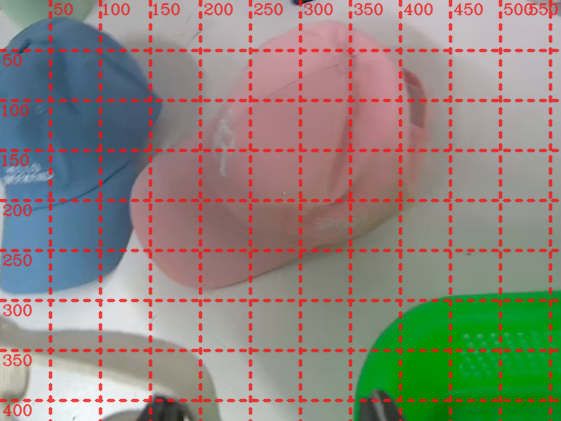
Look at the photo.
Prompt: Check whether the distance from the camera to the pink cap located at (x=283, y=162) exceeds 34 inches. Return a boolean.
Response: false

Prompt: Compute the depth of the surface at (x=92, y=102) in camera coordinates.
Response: 16.3 inches

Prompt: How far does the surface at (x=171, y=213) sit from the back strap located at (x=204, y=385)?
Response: 11.9 inches

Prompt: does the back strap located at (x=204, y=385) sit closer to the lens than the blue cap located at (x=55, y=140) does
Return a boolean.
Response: true

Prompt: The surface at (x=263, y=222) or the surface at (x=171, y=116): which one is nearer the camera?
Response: the surface at (x=263, y=222)

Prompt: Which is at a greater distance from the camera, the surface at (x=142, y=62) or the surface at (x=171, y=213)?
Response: the surface at (x=142, y=62)

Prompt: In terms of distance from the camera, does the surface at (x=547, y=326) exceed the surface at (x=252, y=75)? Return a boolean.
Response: false

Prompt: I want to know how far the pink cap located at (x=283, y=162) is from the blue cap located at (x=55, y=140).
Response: 8.4 inches

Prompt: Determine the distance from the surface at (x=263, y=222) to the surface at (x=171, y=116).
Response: 7.5 inches

